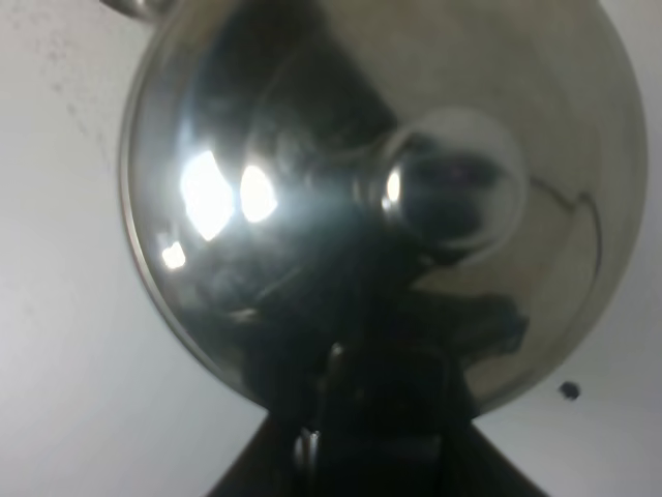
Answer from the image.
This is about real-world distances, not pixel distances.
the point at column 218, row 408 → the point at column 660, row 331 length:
7.1 in
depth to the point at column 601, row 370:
9.9 in
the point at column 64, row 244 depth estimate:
9.1 in
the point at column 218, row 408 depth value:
9.3 in
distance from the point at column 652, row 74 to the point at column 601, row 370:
4.8 in
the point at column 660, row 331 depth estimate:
10.1 in
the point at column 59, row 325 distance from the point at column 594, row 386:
8.2 in
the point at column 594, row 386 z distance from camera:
9.9 in
